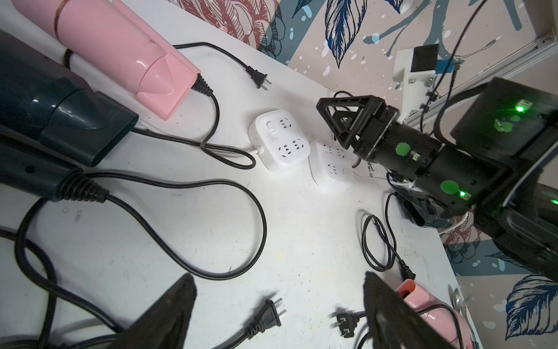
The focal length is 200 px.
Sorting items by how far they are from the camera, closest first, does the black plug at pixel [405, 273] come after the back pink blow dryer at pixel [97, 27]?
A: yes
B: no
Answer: A
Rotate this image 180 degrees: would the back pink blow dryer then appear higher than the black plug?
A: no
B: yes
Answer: A
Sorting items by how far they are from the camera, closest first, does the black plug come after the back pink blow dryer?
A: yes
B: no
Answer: A
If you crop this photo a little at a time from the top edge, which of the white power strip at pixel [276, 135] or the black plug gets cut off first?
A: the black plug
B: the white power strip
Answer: B
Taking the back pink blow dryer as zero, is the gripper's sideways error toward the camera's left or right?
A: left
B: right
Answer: B
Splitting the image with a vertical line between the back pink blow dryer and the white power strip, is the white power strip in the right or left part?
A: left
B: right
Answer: B
